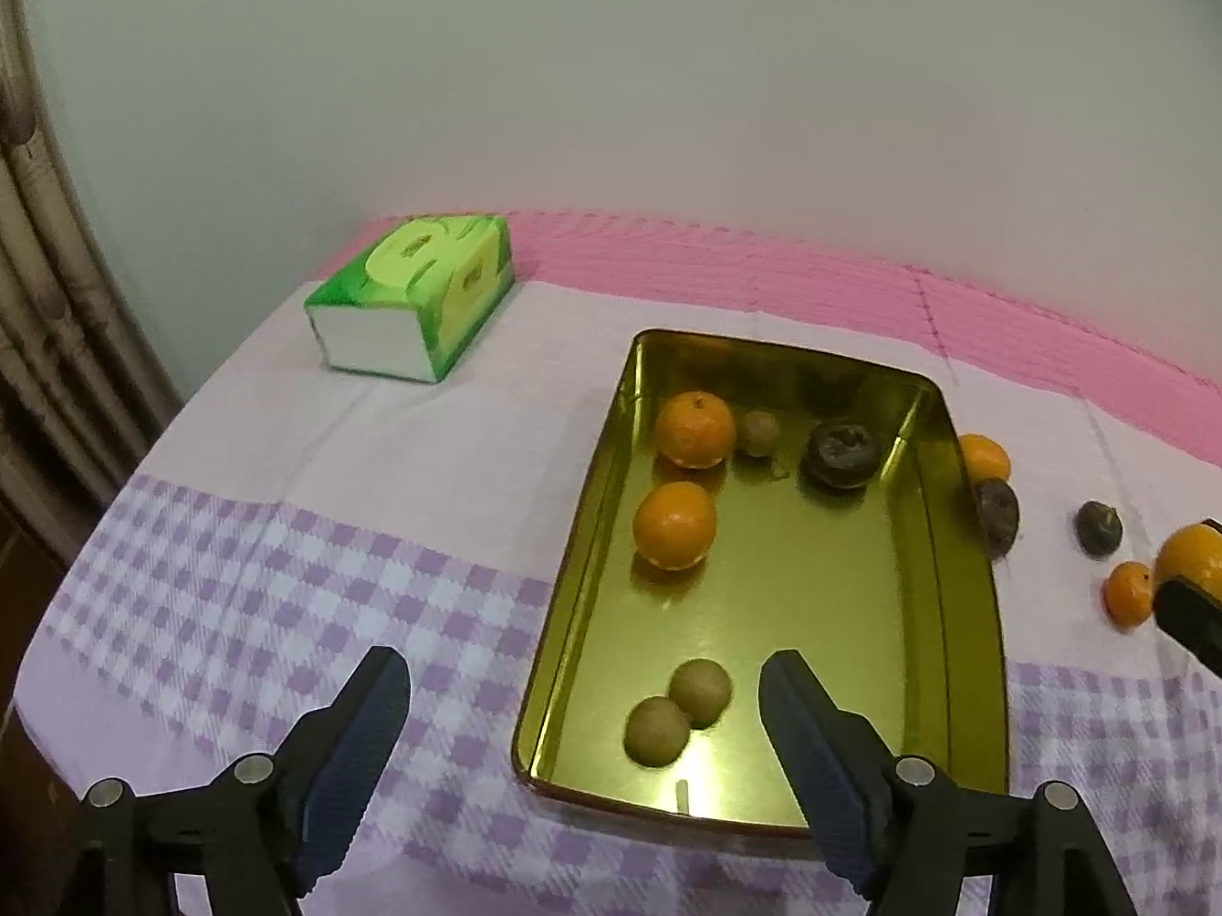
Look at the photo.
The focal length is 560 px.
Query: Between the small orange at (673,523) and the green tissue box at (404,308), which is tinier in actual size?
Result: The small orange.
Query: Going by the photo, to move the small orange at (673,523) to where the dark fruit at (997,502) is, would you go right or left?
Result: Right.
Query: From the camera's view, to reach the gold tray at (876,580), which way must the green tissue box at (404,308) travel horizontally?
Result: Right.
Query: When the dark fruit at (997,502) is moved to the green tissue box at (404,308), is the motion up or down in the image?
Result: Up.
Query: To get the green tissue box at (404,308) onto the gold tray at (876,580), is the required image direction down or up?
Result: Down.
Query: To place the green tissue box at (404,308) at the small orange at (673,523), would a person move it down or up in the picture?
Result: Down.
